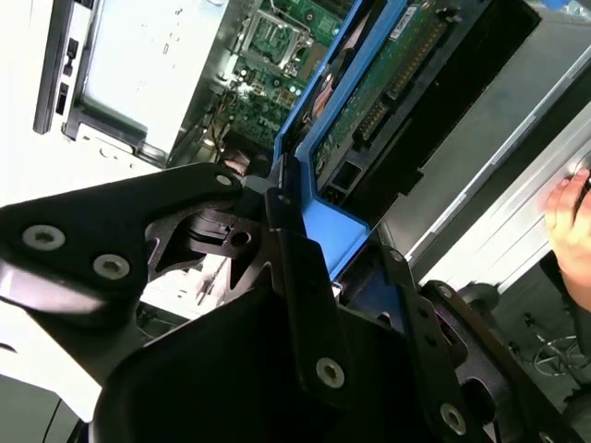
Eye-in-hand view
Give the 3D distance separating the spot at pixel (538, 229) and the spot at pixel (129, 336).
0.594 metres
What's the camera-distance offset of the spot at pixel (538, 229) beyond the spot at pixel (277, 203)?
0.403 metres
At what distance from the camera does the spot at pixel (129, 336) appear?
0.069 metres
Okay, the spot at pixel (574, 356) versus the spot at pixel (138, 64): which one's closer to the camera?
the spot at pixel (138, 64)
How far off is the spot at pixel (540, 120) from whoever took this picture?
0.272 metres
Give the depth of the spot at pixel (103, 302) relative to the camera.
0.064 metres
